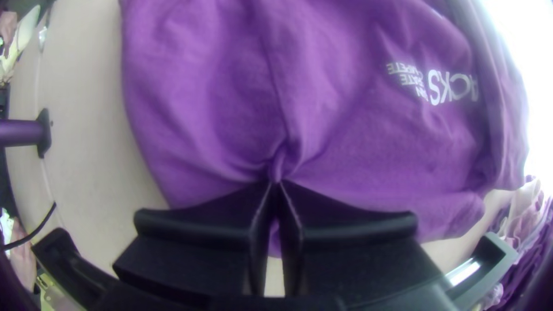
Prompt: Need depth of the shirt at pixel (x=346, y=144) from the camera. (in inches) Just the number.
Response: 5.0

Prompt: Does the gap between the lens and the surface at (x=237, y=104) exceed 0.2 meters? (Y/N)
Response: N

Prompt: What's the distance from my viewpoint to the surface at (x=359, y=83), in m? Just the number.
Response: 0.131

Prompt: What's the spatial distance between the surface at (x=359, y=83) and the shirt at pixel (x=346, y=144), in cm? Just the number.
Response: 4.5

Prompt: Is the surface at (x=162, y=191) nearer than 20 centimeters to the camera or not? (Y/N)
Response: Y

